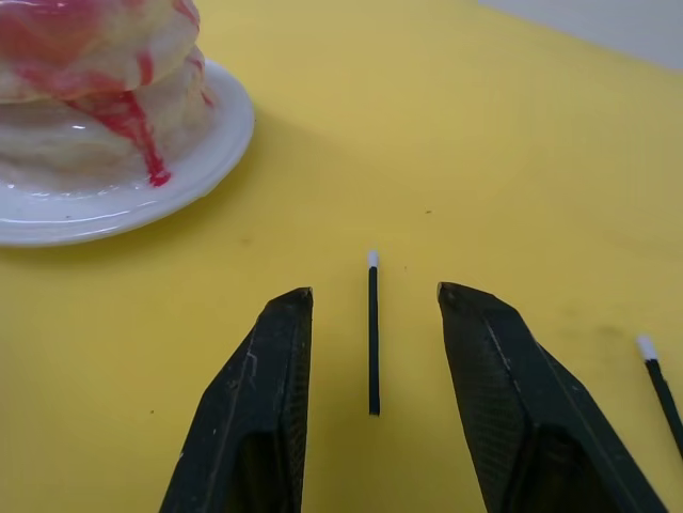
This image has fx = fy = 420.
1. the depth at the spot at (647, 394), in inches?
4.7 inches
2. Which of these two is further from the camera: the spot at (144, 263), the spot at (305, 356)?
the spot at (144, 263)
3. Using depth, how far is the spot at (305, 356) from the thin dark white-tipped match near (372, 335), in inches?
1.8 inches
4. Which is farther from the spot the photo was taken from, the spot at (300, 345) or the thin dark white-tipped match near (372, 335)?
the thin dark white-tipped match near (372, 335)
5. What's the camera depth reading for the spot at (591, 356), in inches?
4.9 inches
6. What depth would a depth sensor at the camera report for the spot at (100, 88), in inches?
4.4 inches
